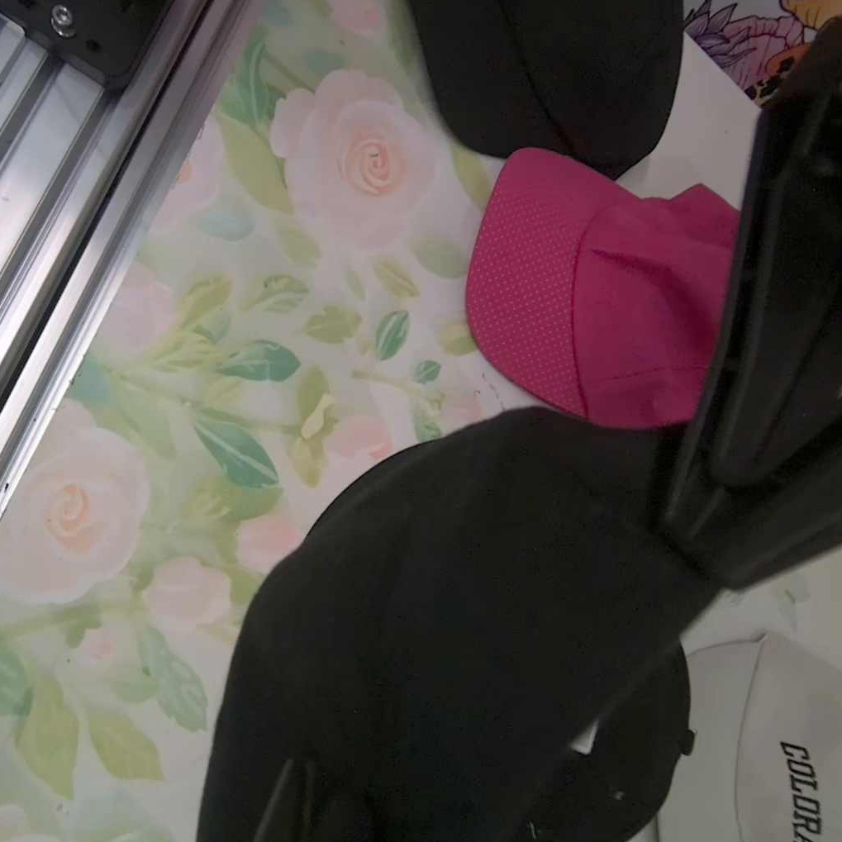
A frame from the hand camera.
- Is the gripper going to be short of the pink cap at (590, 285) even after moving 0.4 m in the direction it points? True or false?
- false
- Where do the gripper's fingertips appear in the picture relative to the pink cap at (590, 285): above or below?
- The gripper's fingertips appear below the pink cap at (590, 285) in the picture.
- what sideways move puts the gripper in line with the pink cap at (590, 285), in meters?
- 0.163 m right to line up with the pink cap at (590, 285).
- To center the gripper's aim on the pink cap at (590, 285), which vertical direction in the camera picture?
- Direction: up.
